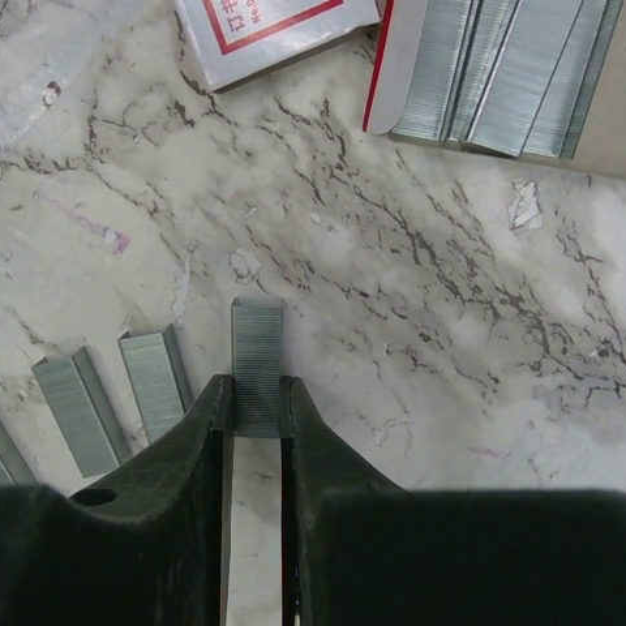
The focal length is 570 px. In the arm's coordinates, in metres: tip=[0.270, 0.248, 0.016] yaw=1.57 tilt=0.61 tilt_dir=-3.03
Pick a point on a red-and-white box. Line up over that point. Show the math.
Red-and-white box: pixel (249, 33)
Spot straight below the gripper: (263, 383)
Offset right in the image: about 0.000 m
Offset up in the image: about 0.084 m
Image right, in the arm's axes = (cos(yaw), sin(yaw)) = (cos(1.57), sin(1.57)) = (0.001, 1.000)
Image up, in the arm's axes = (-sin(yaw), cos(yaw)) = (-1.000, 0.001)
Move = offset right * image right + offset up * image up = 0.000 * (0.001, 1.000) + 0.084 * (-1.000, 0.001) = (-0.084, 0.000) m
New position = tip + move = (0.270, 0.248) + (-0.084, 0.000) = (0.186, 0.248) m
Distance to move = sqrt((-0.084)^2 + 0.000^2) = 0.084 m
Lined up already (within 0.02 m)? 0.084 >= 0.02, so no
